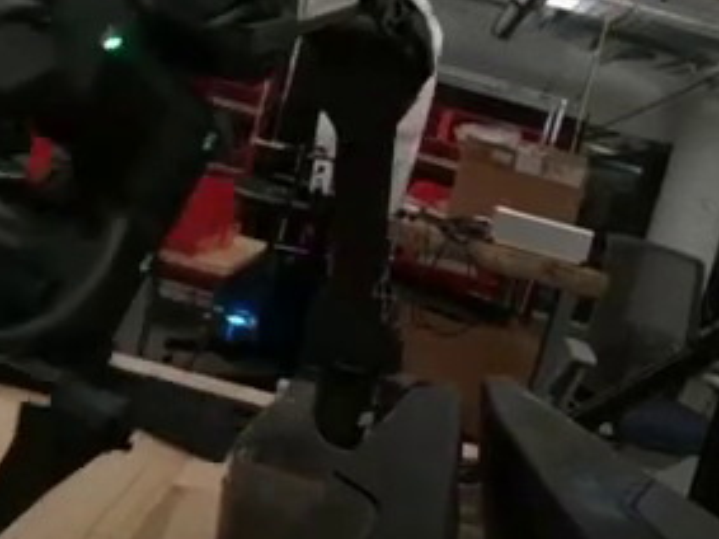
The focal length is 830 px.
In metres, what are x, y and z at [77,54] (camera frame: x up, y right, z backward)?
(0.072, -0.095, -0.283)

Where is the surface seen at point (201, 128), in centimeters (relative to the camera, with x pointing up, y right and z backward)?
(5.7, -6.3, -33.7)

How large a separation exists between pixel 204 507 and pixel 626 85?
182.98 inches

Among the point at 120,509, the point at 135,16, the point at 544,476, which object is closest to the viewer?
the point at 544,476

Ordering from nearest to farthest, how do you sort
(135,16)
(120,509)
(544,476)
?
(544,476) → (135,16) → (120,509)

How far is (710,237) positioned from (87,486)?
4.701 meters

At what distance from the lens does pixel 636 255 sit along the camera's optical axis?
280.5 cm

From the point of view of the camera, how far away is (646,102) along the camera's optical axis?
15.656 ft

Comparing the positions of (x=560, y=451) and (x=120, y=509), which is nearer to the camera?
(x=560, y=451)

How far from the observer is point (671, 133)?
476.6cm

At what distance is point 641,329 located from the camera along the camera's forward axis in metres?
2.711

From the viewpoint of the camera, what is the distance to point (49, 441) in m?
0.315

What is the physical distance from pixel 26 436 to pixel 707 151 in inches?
196.15

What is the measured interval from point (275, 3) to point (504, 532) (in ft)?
0.985

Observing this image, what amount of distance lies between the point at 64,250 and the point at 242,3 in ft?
0.403

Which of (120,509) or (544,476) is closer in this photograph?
(544,476)

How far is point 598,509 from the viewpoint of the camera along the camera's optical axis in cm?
6.9

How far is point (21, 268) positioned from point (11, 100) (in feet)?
0.201

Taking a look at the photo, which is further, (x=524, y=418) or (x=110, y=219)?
(x=110, y=219)

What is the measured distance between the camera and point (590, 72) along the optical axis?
15.635ft

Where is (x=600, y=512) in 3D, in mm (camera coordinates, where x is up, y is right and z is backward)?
(-21, 20, -68)

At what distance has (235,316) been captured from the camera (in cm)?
263.2

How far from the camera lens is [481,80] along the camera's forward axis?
4771 millimetres
